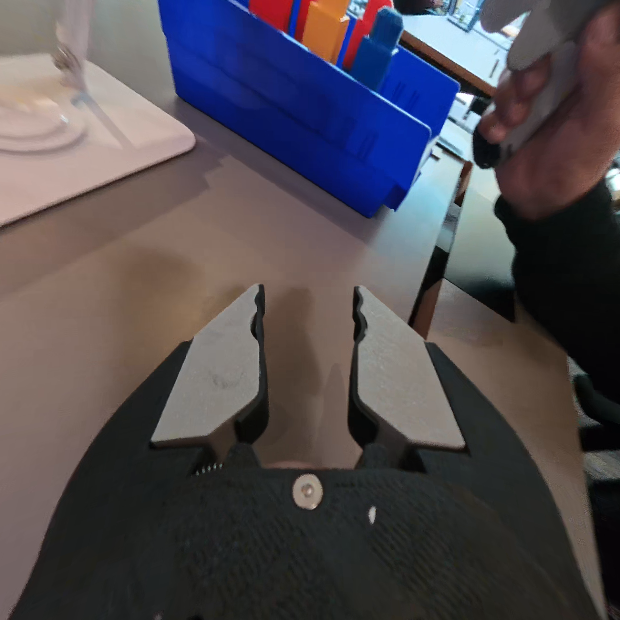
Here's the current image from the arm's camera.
Estimate depth: pixel column 433, row 55. Give it in centimetres. Answer in a sentence.
Answer: I'd estimate 123.4 cm.
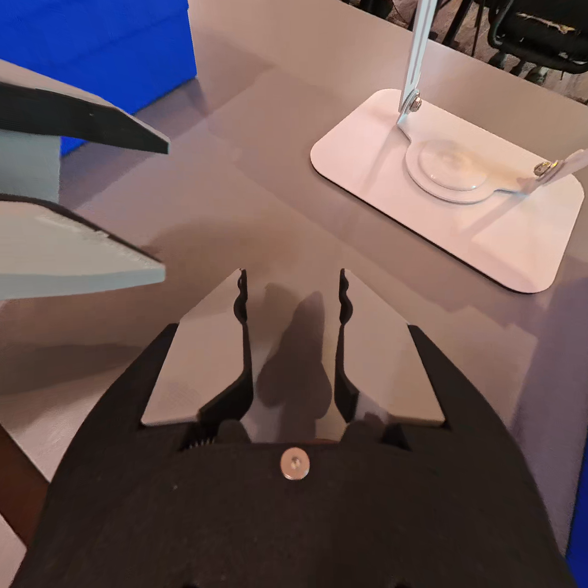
Estimate depth: pixel column 291, row 83. Give it in centimetres. Answer in a sentence.
Answer: I'd estimate 27.6 cm.
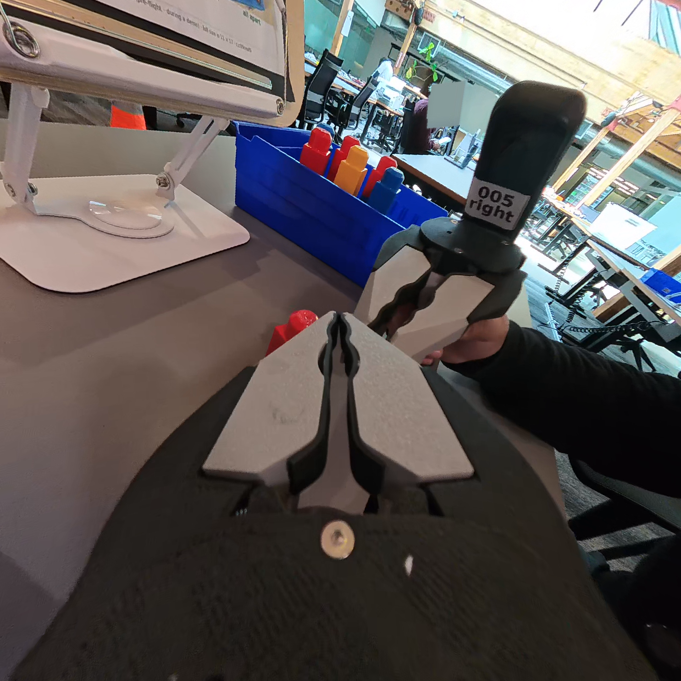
Estimate depth: pixel column 307, row 87. Give it in centimetres. Answer in a sentence.
Answer: I'd estimate 306.4 cm.
